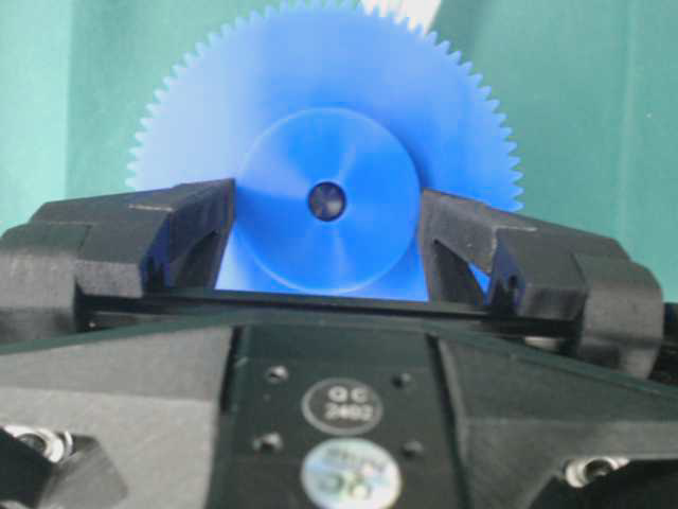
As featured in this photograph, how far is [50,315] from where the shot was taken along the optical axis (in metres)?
0.116

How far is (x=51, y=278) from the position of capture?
11.7 cm

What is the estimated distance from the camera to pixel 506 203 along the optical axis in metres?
0.204

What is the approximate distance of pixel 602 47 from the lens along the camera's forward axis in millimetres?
272

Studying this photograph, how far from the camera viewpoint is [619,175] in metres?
0.274

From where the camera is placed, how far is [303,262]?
19.6 cm

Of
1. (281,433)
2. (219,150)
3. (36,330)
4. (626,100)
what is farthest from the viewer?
(626,100)

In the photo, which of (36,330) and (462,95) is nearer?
(36,330)

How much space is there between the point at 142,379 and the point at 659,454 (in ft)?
0.225

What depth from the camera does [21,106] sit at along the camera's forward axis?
0.867 feet

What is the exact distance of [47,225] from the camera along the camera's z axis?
0.128 meters

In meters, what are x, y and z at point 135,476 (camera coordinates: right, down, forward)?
(-0.025, 0.027, 0.086)

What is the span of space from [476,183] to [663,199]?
0.375 feet

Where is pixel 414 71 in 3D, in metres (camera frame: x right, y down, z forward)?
(0.023, -0.056, 0.199)

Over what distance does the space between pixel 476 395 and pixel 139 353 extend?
4.6 cm

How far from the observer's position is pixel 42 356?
0.308ft

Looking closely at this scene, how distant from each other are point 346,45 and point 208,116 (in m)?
0.044

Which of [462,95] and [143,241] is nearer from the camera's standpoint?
[143,241]

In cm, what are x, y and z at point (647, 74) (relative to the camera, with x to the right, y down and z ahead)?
(12.4, -7.5, 27.2)

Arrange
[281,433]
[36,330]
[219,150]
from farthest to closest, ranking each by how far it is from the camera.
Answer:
[219,150] > [36,330] > [281,433]

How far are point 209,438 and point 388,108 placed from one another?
13.5 cm

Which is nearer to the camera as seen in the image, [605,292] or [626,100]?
[605,292]
